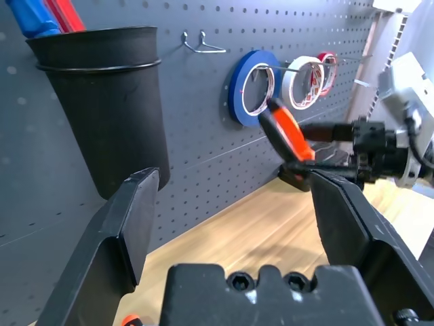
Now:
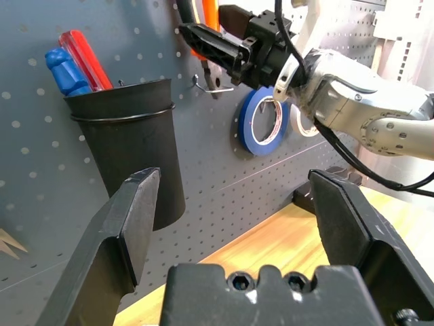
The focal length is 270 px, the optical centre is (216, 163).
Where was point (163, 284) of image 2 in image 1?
hidden
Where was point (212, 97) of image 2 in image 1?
[202, 58]
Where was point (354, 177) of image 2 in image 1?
[341, 155]
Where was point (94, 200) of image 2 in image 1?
[69, 166]
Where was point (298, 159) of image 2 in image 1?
hidden
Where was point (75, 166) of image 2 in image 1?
[46, 127]
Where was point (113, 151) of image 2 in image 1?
[89, 109]
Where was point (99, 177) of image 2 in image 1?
[74, 141]
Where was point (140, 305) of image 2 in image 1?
hidden
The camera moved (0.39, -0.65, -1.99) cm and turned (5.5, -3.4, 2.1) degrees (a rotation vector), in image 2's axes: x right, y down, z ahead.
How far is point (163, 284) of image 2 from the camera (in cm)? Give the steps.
In image 1: hidden, so can't triangulate
Depth by eye ≈ 40.6 cm
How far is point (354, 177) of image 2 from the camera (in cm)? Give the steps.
In image 1: (341, 155)
Lens distortion: small
With the camera's turn undone = (341, 155) rotated by (-5.5, 3.4, -2.1) degrees = (361, 176)
Shift in x = 361 - 354 = 7 px, too small to triangulate
Depth by eye ≈ 66.1 cm
